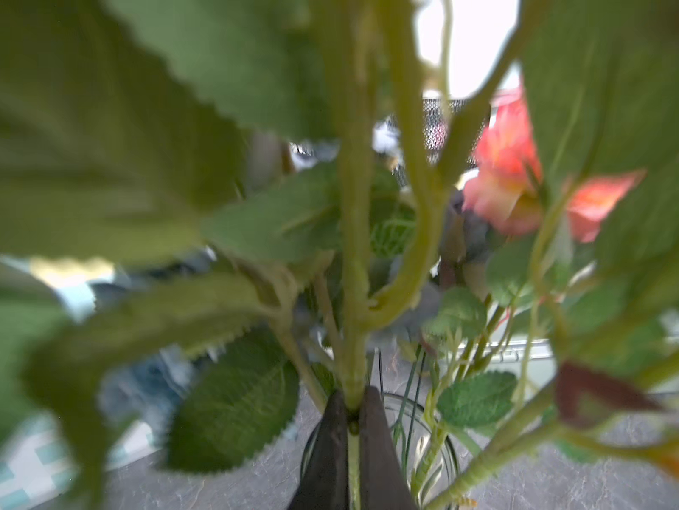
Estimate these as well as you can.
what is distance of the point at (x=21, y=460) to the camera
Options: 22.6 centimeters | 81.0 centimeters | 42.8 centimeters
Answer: 42.8 centimeters
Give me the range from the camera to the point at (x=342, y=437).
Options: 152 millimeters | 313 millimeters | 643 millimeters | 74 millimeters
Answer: 74 millimeters
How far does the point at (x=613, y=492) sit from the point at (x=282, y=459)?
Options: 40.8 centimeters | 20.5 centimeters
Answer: 40.8 centimeters
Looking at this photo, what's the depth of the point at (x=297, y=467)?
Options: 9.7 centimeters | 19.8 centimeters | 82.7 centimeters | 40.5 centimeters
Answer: 40.5 centimeters
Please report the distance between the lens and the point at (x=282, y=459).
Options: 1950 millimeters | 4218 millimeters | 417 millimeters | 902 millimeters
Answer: 417 millimeters
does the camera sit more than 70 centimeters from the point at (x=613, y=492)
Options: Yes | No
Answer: No
